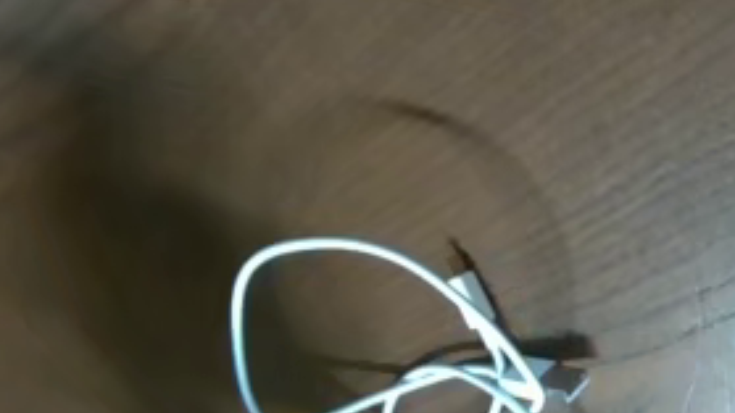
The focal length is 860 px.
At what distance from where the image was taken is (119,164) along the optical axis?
0.343m

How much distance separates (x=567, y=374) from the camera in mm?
255

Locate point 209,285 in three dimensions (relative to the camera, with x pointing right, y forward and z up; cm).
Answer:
(-5.7, 33.3, -3.0)

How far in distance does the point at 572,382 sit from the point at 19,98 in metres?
0.243

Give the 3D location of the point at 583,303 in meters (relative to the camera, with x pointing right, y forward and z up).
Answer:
(0.064, 0.247, -0.029)

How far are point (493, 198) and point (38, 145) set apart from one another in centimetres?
19.9

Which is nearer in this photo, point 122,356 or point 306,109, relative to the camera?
point 306,109

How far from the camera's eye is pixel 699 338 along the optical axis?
22.9cm

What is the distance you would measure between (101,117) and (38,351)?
125mm

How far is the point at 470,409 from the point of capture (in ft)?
0.917

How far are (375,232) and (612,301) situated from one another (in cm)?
8.2

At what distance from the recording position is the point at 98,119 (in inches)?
13.51

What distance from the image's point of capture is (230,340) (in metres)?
0.334

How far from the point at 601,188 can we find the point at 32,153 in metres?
0.237

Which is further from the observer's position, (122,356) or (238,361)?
(122,356)

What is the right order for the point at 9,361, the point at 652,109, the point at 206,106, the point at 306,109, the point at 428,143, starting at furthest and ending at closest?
the point at 9,361 > the point at 206,106 > the point at 306,109 > the point at 428,143 > the point at 652,109

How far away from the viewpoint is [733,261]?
0.716 feet

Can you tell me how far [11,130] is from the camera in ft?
1.223

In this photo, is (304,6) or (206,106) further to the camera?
(206,106)

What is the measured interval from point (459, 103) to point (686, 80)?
6.8cm

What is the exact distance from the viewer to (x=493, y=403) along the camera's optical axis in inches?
10.77

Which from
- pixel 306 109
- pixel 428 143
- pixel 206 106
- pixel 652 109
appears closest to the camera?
pixel 652 109

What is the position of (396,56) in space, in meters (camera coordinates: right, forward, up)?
(0.010, 0.264, 0.045)
